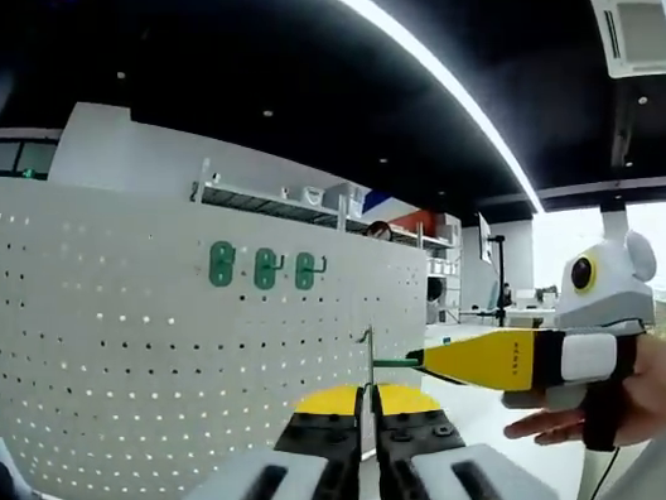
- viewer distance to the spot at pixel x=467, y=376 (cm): 9.5
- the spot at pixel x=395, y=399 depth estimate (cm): 8.2
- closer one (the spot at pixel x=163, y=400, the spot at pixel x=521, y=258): spot at pixel x=163, y=400
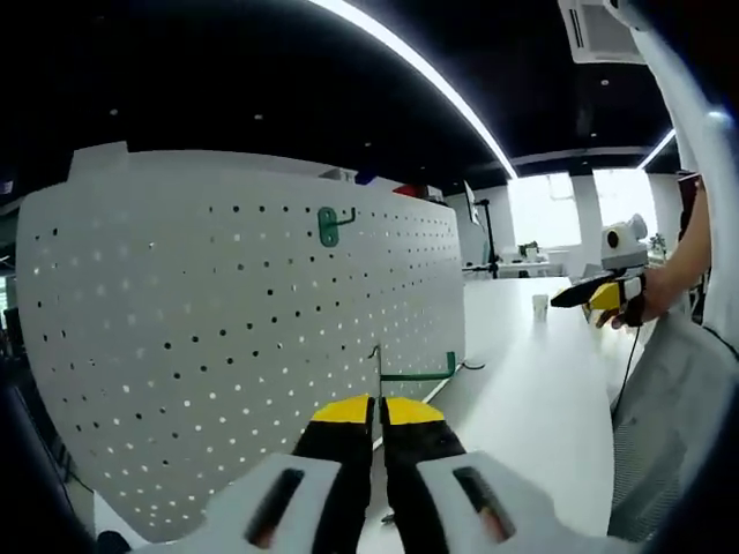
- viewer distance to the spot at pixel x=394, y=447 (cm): 6.3
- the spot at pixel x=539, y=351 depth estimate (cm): 50.7
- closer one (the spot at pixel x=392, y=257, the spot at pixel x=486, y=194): spot at pixel x=392, y=257
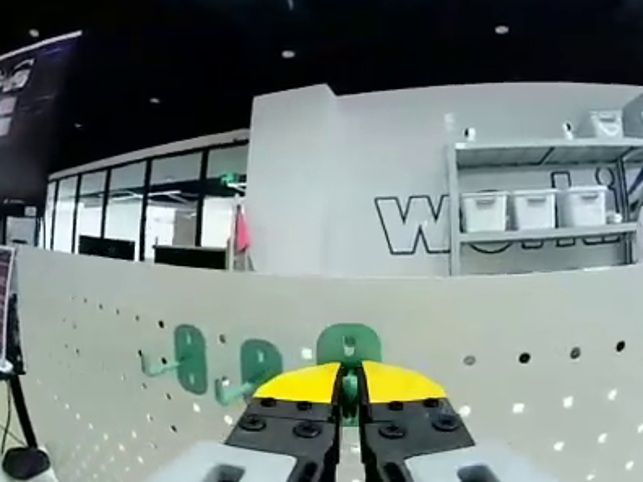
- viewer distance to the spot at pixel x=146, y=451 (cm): 20.9
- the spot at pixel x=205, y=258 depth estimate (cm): 334.5
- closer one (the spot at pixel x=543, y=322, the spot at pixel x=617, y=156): spot at pixel x=543, y=322
